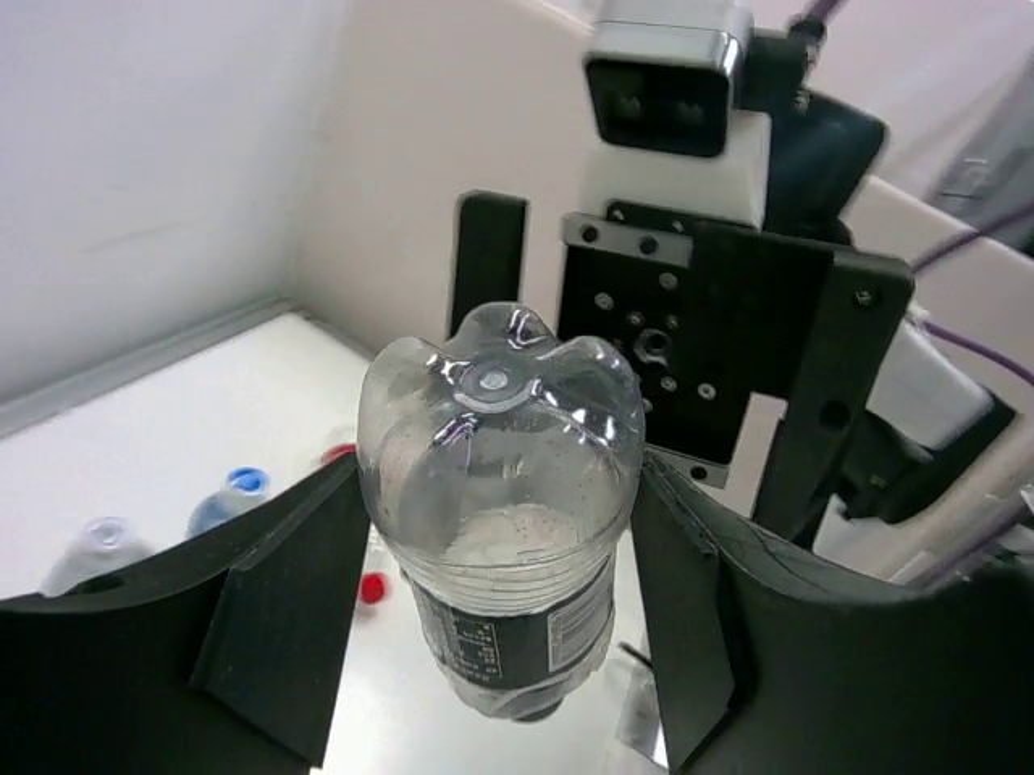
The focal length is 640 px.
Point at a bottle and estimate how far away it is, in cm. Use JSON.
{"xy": [501, 451], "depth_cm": 11.6}
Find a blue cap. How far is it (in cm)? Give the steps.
Pixel: (246, 480)
Edges: (227, 475), (267, 485)
Size in the image = √((267 − 227)² + (485 − 475)²) = 41 px
True size ≈ 2.9 cm
Distance from the camera = focal length × true size / size in the image = 640 × 2.9 / 41 = 45.3 cm
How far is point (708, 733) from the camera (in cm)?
8.4
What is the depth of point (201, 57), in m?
0.700
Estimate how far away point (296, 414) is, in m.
0.848
